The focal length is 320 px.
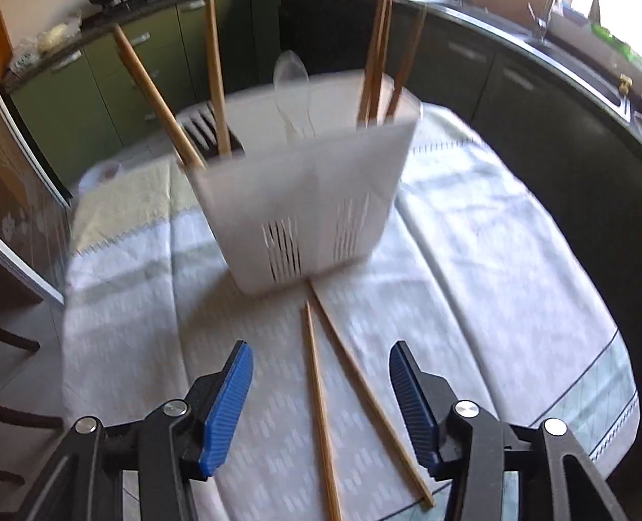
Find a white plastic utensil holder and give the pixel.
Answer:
[303, 193]

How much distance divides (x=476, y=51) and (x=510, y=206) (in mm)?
621

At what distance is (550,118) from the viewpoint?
1.923 ft

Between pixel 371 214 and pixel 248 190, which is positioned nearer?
pixel 248 190

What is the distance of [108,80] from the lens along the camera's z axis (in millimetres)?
1031

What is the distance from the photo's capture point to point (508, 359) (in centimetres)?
24.3

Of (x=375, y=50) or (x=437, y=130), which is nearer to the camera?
(x=375, y=50)

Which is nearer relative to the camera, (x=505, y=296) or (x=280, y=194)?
(x=280, y=194)

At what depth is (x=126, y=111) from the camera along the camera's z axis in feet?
4.026

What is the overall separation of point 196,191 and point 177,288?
159mm

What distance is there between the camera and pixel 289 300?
0.272 m

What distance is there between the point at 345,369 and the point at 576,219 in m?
0.844

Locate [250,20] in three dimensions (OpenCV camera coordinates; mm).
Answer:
(-373, -1278, 1278)

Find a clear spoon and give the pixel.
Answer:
(291, 75)

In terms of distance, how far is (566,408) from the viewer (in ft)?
0.697

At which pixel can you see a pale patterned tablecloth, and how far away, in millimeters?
(502, 295), 277 millimeters

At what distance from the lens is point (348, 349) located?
0.250 meters

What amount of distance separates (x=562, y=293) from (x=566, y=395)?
11.7 cm

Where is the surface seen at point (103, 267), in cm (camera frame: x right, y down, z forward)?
(-23.8, 0.6, 28.5)

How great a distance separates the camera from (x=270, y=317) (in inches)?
10.38
